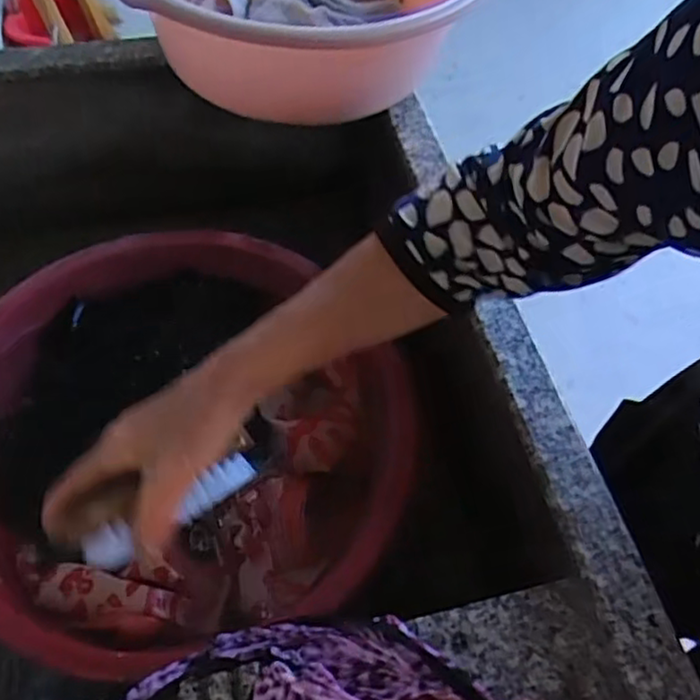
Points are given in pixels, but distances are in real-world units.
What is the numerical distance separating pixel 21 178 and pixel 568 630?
0.64 metres

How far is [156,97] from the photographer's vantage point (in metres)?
0.64

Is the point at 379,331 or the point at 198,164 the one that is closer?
the point at 379,331

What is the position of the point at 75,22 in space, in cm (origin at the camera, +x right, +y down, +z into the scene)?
(-70.9, -84.3, 169.4)

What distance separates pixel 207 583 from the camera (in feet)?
1.61

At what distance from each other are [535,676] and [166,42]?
1.660ft

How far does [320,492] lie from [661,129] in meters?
0.37

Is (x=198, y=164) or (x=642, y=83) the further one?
(x=198, y=164)

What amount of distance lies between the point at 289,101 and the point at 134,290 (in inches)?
8.46

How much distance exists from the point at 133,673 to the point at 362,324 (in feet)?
0.89

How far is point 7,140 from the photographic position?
0.63 meters

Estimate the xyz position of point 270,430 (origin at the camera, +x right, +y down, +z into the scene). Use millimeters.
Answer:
(-66, 67, 552)

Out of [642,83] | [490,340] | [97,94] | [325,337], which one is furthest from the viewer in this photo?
[97,94]

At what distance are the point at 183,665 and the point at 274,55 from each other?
1.360 ft

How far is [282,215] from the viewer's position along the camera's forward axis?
0.79 m

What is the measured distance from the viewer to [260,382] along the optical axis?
14.81 inches

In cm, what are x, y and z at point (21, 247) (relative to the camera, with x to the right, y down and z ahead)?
(-37.4, -11.6, 74.0)

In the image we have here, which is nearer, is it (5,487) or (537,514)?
(5,487)

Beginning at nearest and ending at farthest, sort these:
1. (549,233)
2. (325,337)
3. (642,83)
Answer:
(642,83), (549,233), (325,337)

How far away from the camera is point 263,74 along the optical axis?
501 mm

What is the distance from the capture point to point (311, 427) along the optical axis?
555 millimetres

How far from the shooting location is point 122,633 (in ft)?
1.48

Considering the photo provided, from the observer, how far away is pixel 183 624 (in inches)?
18.48
